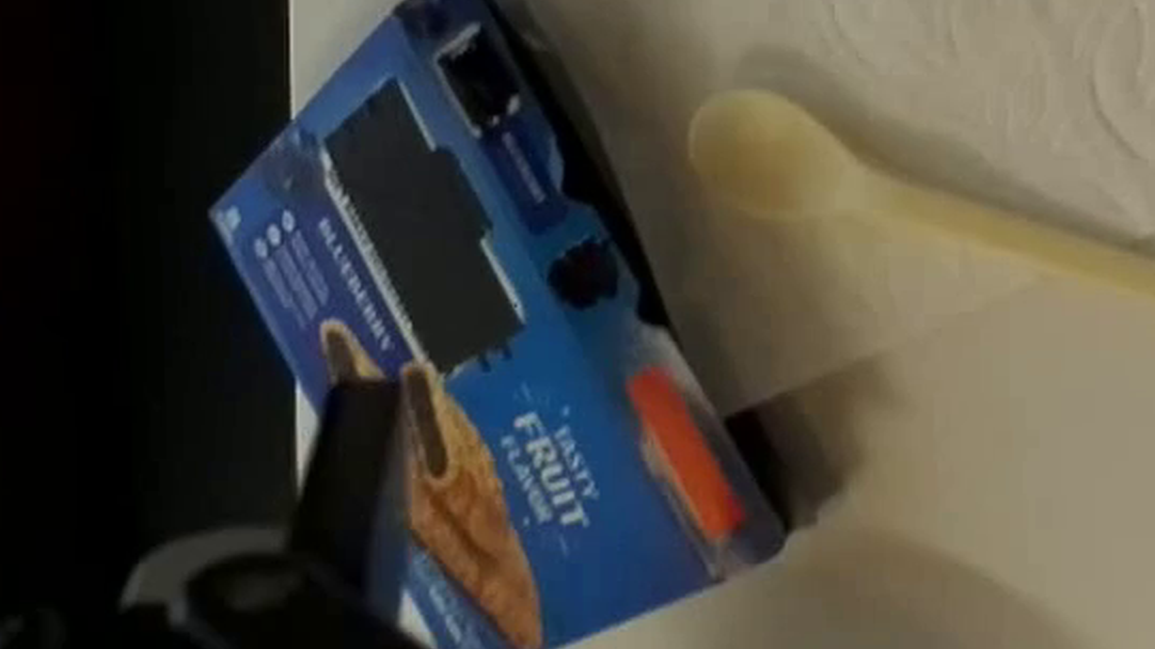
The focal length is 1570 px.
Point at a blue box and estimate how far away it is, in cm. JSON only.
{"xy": [434, 270], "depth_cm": 49.7}
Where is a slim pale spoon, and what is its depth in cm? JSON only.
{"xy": [765, 152], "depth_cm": 44.2}
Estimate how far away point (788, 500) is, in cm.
47.7
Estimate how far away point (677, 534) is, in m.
0.458
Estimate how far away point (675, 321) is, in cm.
47.1
